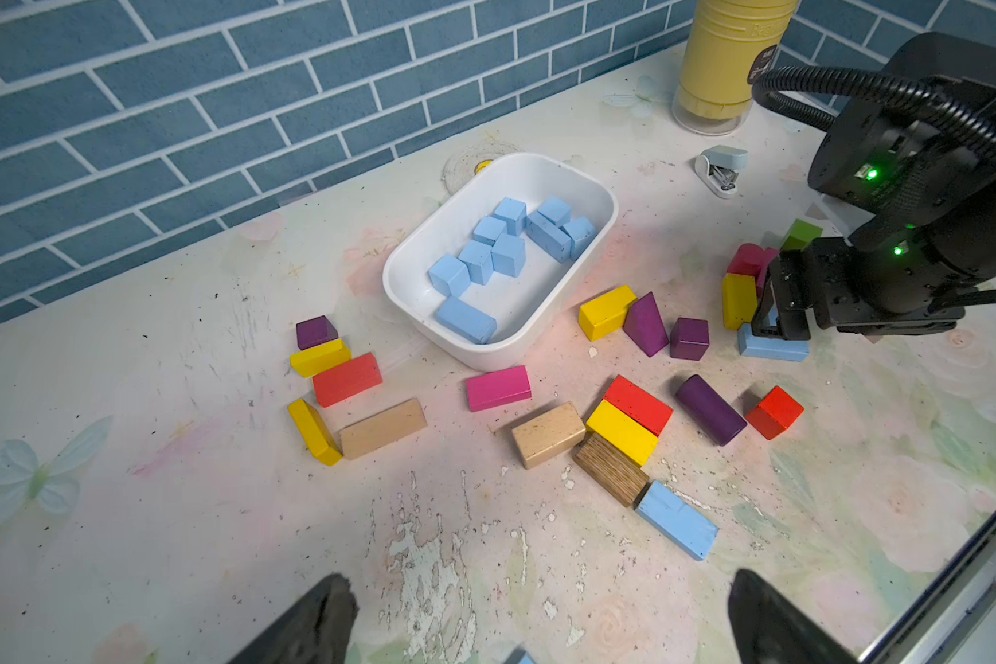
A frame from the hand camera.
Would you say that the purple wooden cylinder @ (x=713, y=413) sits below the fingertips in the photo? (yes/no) No.
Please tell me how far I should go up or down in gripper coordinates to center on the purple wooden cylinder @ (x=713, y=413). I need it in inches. 4.1 down
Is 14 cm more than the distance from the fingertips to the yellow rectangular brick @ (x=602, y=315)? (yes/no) No.
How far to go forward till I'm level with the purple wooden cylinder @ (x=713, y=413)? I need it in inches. 8.6
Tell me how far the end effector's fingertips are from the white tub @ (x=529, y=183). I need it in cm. 43.0
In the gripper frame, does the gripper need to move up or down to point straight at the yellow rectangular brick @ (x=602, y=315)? down
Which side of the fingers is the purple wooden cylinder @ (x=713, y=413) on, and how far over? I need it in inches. 6.0 to the right
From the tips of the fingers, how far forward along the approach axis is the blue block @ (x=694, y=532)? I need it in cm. 15.2
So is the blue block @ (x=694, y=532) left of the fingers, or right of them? right
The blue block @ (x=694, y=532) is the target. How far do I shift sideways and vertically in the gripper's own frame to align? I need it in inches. 4.9 to the right / 6.5 down
